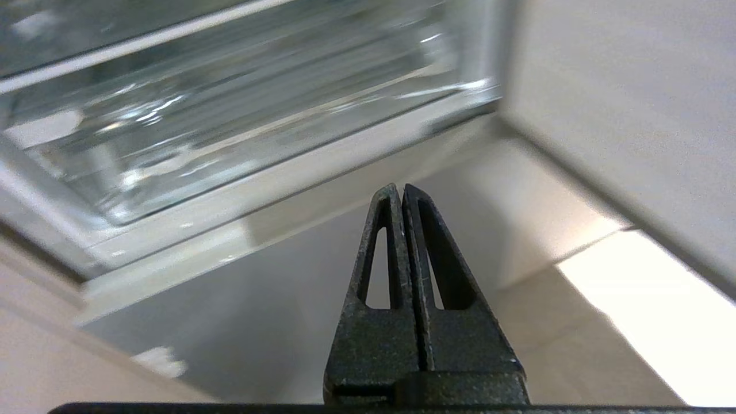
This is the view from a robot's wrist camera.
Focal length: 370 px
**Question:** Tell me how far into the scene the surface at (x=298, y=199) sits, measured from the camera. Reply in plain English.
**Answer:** The depth of the surface at (x=298, y=199) is 0.47 meters.

